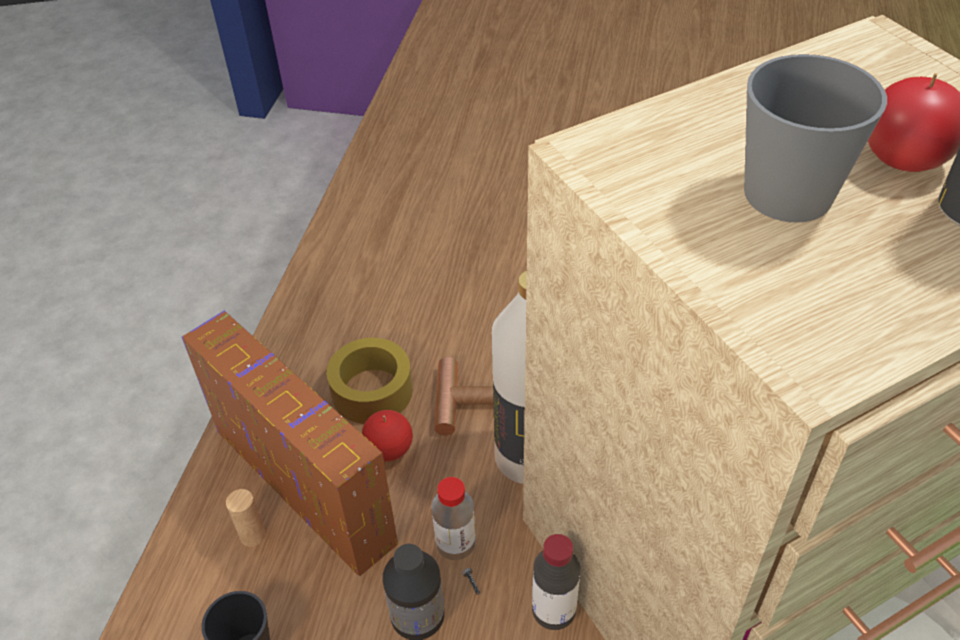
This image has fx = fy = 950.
Q: Depth reading at the surface at (257, 630)?
A: roughly 1.038 meters
Q: Compute the norm of the vector from the bottle at (453, 520) to the surface at (899, 410).
A: roughly 0.571 meters
Q: How long would a straight line from the box at (295, 441) to the cylinder at (246, 517) be?
A: roughly 0.148 meters
Q: Tell me whether the cylinder at (246, 517) is closer to the camera than the surface at (933, 223). Yes or no?
A: no
Q: Estimate the camera's range to the bottle at (453, 520).
A: roughly 1.044 meters
Q: How far from the camera would you say the box at (295, 441) is?
A: roughly 0.994 meters
